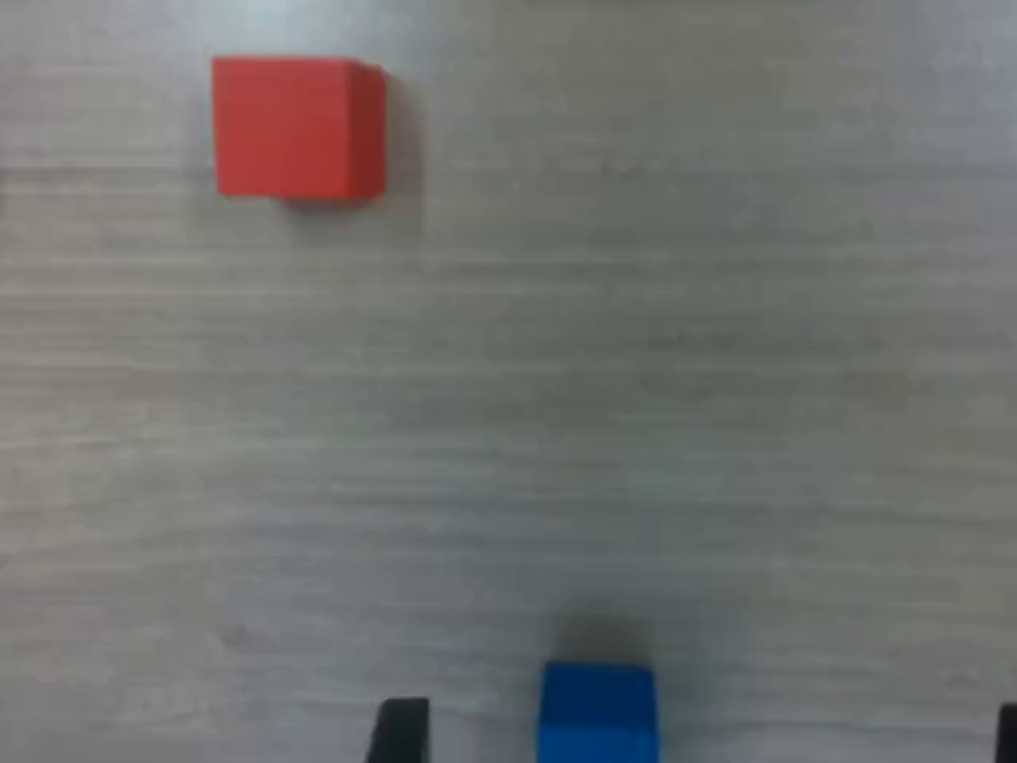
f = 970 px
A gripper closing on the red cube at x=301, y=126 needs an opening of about 3.4 cm.
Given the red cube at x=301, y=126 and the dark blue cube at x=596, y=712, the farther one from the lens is the dark blue cube.
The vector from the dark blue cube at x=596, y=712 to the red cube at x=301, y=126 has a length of 13.2 cm.
